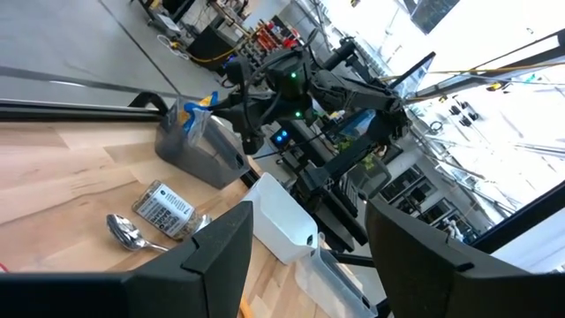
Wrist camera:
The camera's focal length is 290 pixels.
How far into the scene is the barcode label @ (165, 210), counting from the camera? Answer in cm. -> 41.6 cm.
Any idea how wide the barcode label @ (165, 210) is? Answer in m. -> 0.062 m.
